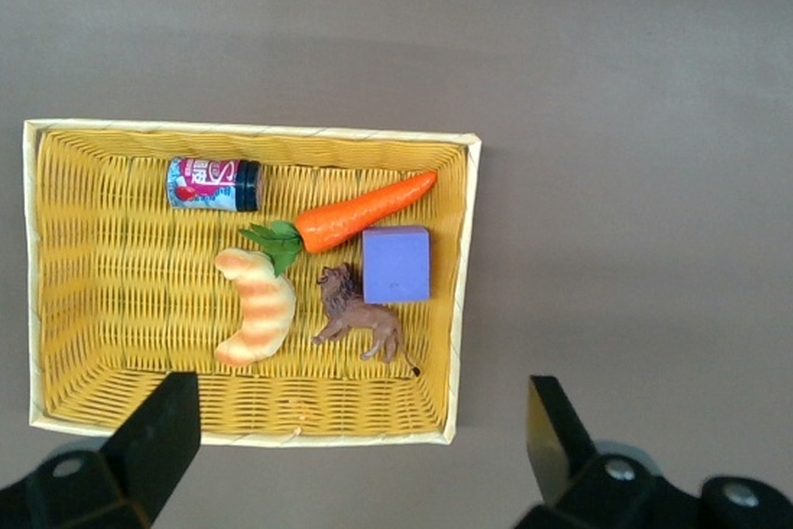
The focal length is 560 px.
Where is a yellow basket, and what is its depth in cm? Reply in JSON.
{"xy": [87, 145], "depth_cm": 50.1}
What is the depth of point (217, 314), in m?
0.555
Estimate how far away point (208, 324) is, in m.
0.556
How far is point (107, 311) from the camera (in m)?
0.551
